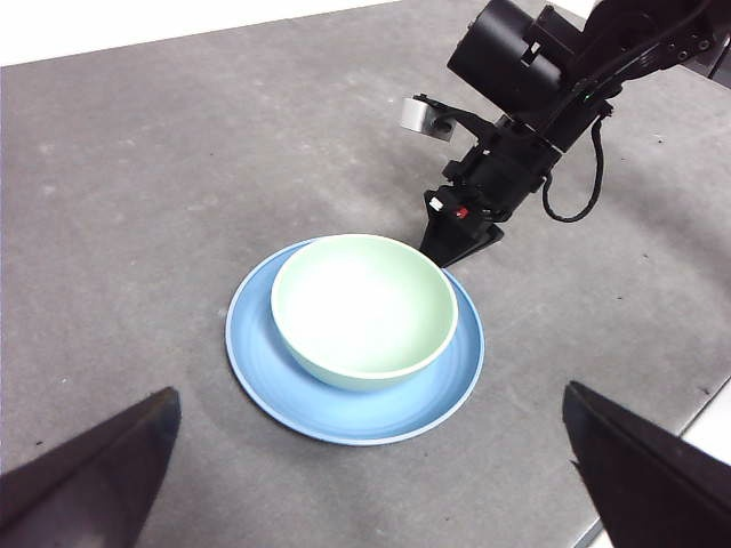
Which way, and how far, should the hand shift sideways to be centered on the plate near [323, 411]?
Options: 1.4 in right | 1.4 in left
1.4 in left

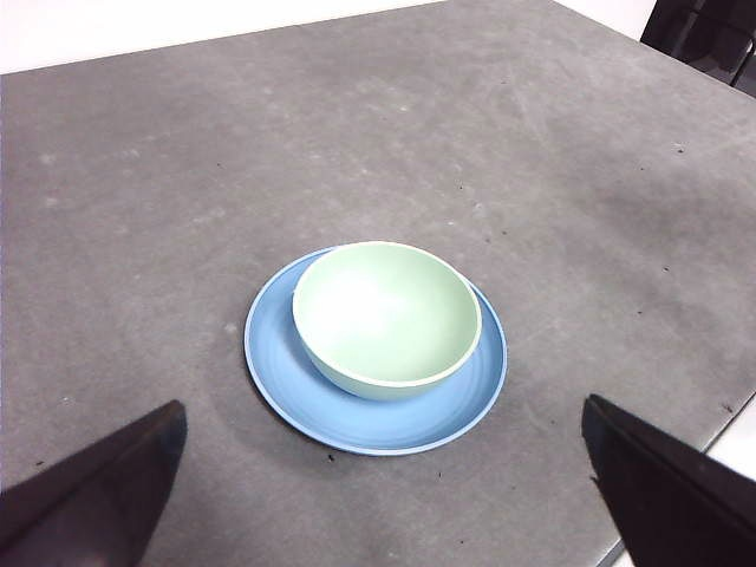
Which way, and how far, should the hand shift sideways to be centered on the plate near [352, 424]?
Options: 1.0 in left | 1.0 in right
1.0 in left

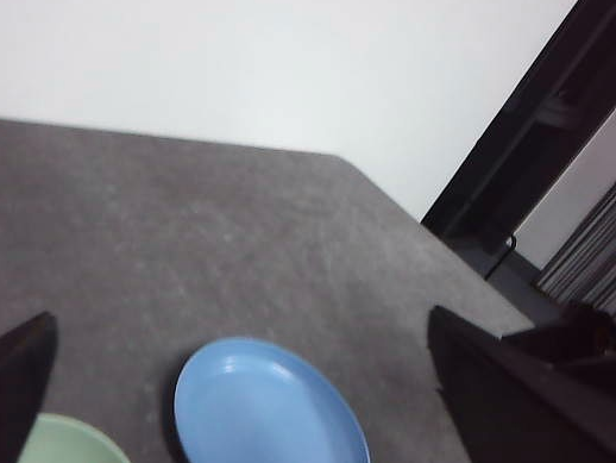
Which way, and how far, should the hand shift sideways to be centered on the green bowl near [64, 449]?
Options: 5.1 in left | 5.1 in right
5.1 in left

